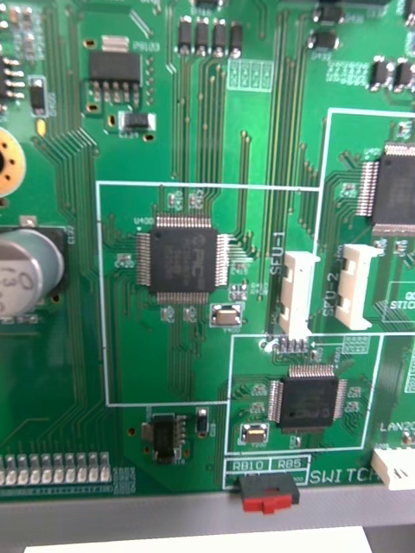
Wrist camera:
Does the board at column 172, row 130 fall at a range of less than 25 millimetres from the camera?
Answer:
No
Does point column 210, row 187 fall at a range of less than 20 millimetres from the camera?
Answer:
No
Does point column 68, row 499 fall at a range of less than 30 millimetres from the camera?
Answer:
No
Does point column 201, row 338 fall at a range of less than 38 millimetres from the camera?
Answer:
No
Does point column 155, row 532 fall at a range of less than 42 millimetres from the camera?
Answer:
No
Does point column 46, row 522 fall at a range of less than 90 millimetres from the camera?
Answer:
Yes
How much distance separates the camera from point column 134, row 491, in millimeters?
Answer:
63
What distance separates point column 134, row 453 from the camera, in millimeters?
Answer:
61
